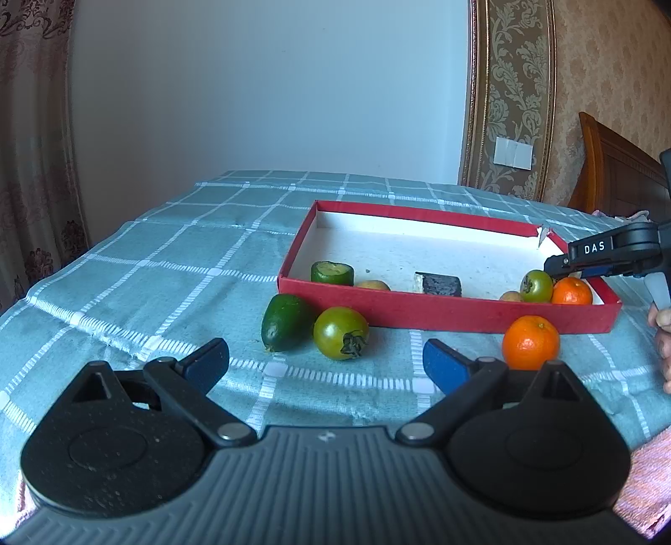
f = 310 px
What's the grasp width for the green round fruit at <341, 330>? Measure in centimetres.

3 centimetres

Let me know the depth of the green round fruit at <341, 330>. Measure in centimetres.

18 centimetres

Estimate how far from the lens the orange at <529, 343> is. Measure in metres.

0.16 metres

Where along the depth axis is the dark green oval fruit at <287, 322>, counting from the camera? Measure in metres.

0.19 metres

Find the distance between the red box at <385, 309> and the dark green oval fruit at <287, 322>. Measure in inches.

3 inches

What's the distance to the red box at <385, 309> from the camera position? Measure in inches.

8 inches

